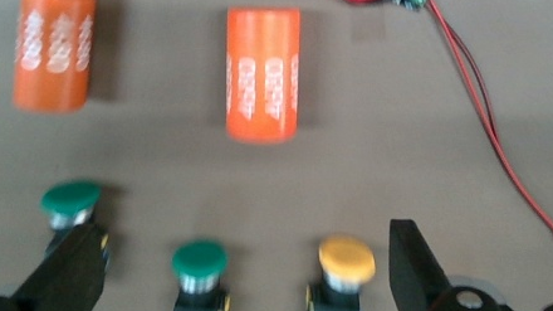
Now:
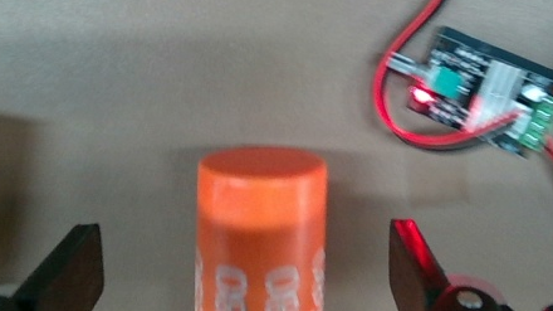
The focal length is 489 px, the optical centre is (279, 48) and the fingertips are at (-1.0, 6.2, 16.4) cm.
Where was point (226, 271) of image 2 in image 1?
[244, 61]
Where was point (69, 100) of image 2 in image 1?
out of view
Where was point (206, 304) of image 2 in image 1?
[233, 83]
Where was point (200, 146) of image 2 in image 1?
[226, 7]
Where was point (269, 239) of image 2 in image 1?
[267, 45]
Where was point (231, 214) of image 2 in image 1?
[247, 31]
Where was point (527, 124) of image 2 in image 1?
out of view
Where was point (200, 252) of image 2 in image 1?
[229, 56]
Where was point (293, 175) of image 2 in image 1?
[280, 12]
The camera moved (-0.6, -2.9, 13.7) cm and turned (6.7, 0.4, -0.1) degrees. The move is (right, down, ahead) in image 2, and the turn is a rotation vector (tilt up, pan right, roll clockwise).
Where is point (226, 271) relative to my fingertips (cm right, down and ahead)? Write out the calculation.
Match in image 1: (244, 61)
Lens distortion: small
Corrected for the turn = (244, 61) rotated by (-6.7, -0.4, 0.1) degrees = (240, 119)
Parallax in y = 119 − 271 = -152 px
Pixels from centre = 119 − 48 = 71 px
Depth = (focal length × move down − pixels from centre × move ahead) / parallax = (489 × (-2.9) − 71 × 13.7) / (-152) = (-1418.1 − 972.7) / (-152) = -2390.8 / (-152) = 15.7 cm
Right of the camera = (x − centre x) × depth / focal length = (226 − 279) × 15.7 / 489 = -1.7 cm
Down from the camera = (y − centre y) × depth / focal length = (271 − 48) × 15.7 / 489 = 7.2 cm
Offset = (right, down, depth) − fingertips = (-1.7, 7.2, 15.7) − (-1.0, 6.2, 16.4) = (-0.7, 1.0, -0.7) cm
Between the fingers? yes
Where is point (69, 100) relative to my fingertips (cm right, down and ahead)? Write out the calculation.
Match in image 1: out of view, so can't triangulate
Depth ≈ 20.3 cm
Right of the camera = (x − centre x) × depth / focal length = (69 − 279) × 20.3 / 489 = -8.7 cm
Down from the camera = (y − centre y) × depth / focal length = (100 − 48) × 20.3 / 489 = 2.2 cm
Offset = (right, down, depth) − fingertips = (-8.7, 2.2, 20.3) − (-1.0, 6.2, 16.4) = (-7.7, -4.0, 3.9) cm
Between the fingers? no
